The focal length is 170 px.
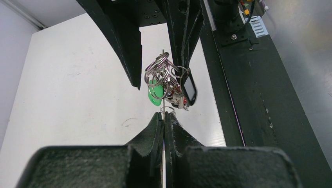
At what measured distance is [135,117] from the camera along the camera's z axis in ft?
1.458

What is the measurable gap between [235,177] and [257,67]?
1.399ft

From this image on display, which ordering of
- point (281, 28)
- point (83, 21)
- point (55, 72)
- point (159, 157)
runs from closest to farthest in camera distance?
point (159, 157) → point (281, 28) → point (55, 72) → point (83, 21)

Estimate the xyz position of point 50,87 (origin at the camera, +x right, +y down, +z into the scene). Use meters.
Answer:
(-0.405, -0.028, 0.578)

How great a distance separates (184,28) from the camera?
14.7cm

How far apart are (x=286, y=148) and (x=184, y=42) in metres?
0.313

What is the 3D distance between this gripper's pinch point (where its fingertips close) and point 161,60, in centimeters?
5.5

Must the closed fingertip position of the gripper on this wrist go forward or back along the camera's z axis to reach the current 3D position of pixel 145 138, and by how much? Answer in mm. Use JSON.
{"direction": "back", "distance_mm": 63}

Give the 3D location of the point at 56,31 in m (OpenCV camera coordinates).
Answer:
(-0.460, -0.265, 0.689)

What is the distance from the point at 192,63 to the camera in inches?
17.91

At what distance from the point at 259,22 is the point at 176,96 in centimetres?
39.5

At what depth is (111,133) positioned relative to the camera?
0.447m

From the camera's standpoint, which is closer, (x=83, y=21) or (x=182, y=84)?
(x=182, y=84)

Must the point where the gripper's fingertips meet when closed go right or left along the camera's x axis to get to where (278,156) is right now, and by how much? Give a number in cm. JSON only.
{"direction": "right", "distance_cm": 2.4}

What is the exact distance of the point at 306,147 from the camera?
0.319 m

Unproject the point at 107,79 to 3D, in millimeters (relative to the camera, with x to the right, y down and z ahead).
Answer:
(-187, -52, 518)

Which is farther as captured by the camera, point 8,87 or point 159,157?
point 8,87

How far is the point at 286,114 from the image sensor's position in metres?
0.348

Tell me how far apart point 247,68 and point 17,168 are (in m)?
0.695

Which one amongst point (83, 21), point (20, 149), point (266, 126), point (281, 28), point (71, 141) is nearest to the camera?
point (266, 126)

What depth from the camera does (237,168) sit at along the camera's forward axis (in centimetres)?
3.1

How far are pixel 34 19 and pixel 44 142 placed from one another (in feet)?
1.804

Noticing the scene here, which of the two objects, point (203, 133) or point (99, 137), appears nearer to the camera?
point (203, 133)

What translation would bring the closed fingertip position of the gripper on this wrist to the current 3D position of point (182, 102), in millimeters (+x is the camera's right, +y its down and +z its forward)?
(16, -11, 33)

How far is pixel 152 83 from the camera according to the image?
17.0cm

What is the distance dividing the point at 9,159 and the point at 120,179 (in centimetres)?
70.3

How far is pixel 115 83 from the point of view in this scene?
1.650ft
